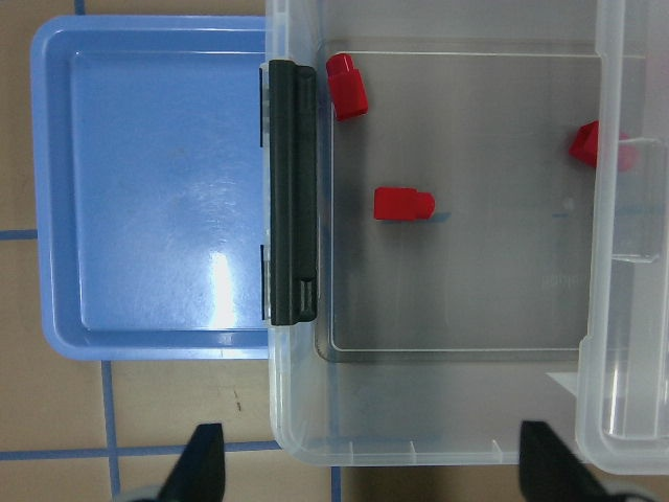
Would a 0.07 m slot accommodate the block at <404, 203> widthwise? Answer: Yep.
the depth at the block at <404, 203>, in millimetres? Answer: 461 mm from the camera.
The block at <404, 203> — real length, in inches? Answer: Roughly 2.5 in at its longest.
